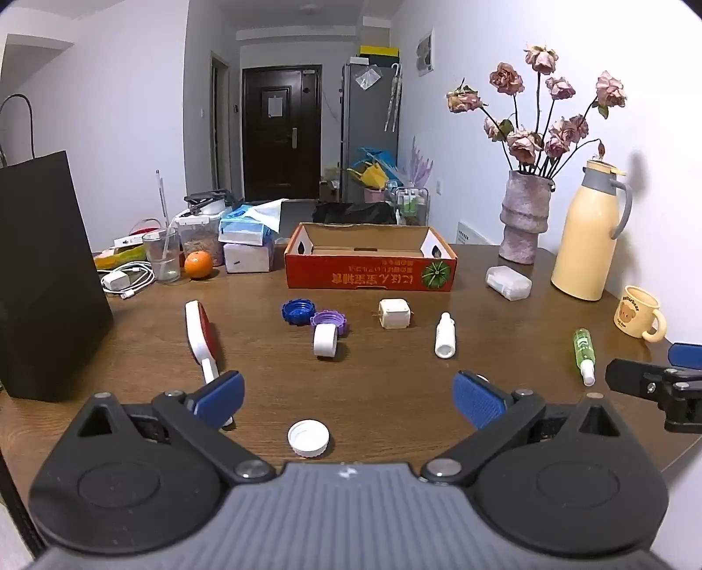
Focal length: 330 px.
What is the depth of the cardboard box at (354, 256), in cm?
62.9
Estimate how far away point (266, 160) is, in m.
4.58
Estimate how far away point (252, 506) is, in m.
0.05
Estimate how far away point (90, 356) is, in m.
0.41
